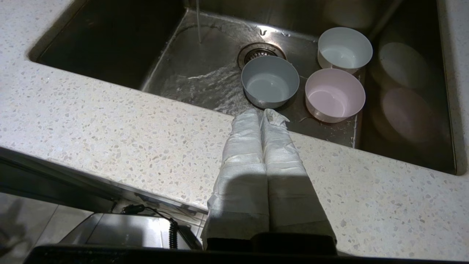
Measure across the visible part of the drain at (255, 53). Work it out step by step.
True size ≈ 11.0 cm
Opposite edges: (237, 58), (279, 48)
Size in pixels = √((279 − 237)² + (58 − 48)²) = 43 px
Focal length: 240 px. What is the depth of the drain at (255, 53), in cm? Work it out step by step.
Distance from the camera = focal length × true size ÷ size in pixels = 240 × 11.0 ÷ 43 = 61.4 cm
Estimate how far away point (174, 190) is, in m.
0.216
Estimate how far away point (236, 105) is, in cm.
52.0
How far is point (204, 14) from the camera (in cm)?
62.5
